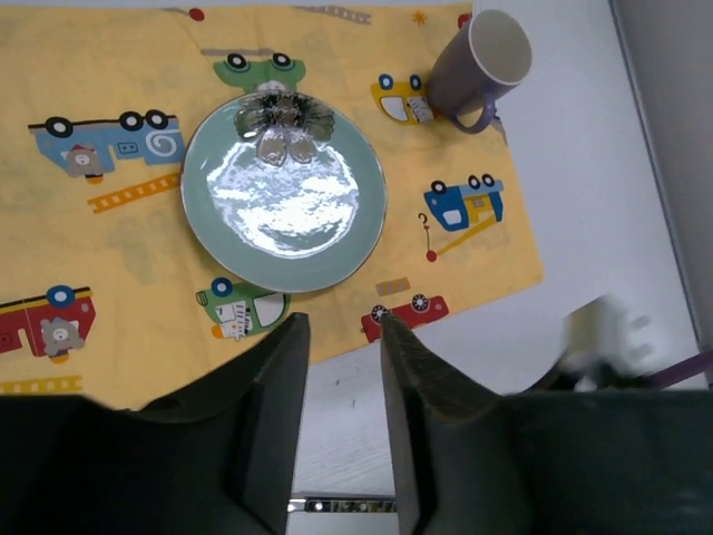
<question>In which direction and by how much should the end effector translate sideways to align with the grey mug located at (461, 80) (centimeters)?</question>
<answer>right by 11.3 centimeters</answer>
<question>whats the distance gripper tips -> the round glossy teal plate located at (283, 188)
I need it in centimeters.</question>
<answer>30.0 centimeters</answer>
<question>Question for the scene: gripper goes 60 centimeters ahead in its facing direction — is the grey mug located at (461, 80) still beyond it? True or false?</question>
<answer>false</answer>
